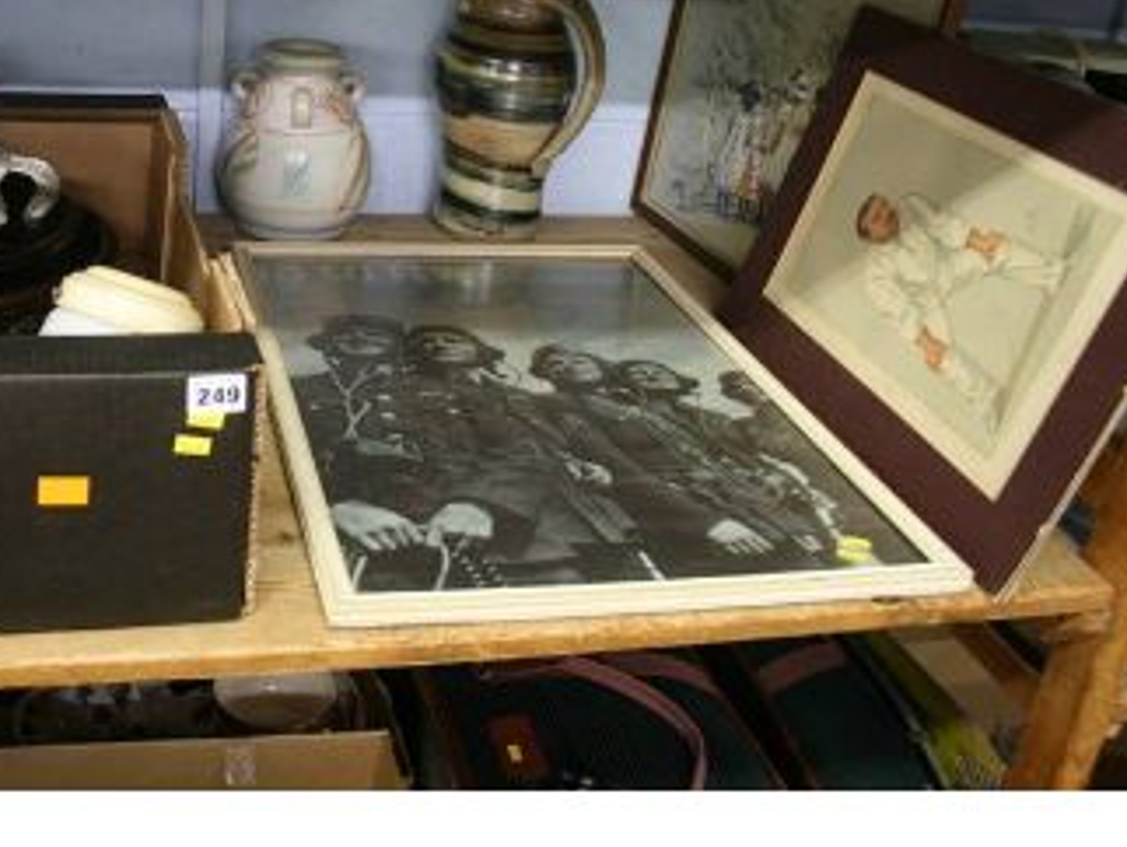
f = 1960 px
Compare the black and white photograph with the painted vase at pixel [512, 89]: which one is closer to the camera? black and white photograph
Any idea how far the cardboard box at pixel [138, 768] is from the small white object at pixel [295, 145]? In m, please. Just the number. 0.47
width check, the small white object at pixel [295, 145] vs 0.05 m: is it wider yes
